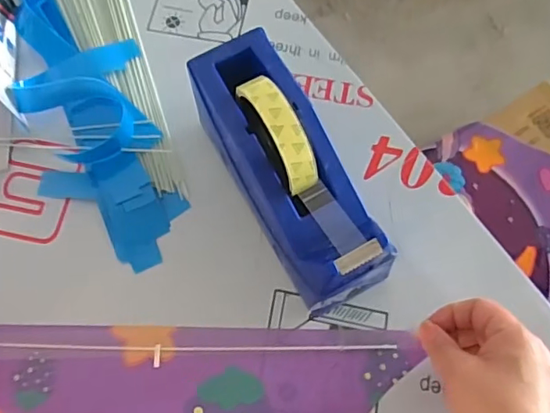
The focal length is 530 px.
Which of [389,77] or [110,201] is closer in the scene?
[110,201]

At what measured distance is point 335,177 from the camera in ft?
1.239

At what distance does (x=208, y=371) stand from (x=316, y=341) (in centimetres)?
8.7

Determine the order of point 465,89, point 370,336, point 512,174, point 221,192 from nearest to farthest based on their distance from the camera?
1. point 370,336
2. point 221,192
3. point 512,174
4. point 465,89

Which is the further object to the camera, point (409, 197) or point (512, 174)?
point (512, 174)

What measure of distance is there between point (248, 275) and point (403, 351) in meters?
0.136

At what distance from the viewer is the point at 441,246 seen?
1.445ft

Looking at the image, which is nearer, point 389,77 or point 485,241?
point 485,241

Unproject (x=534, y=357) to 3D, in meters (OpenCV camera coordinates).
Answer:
(0.158, 0.092, 0.323)

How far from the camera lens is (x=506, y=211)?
768mm

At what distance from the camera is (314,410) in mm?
396

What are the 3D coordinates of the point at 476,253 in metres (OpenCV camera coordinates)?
(0.166, 0.038, 0.436)

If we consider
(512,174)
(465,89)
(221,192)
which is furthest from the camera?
(465,89)

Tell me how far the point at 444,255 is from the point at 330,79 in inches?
7.48

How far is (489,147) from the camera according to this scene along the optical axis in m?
0.791

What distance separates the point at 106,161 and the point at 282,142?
0.191 meters

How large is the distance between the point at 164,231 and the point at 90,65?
18.1 cm

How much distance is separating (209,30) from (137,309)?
274 millimetres

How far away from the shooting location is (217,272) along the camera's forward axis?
17.16 inches

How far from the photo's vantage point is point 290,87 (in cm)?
38.1

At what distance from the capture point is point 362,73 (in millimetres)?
1047

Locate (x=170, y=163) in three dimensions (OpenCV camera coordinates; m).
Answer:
(-0.092, -0.038, 0.467)

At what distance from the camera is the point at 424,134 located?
3.247ft
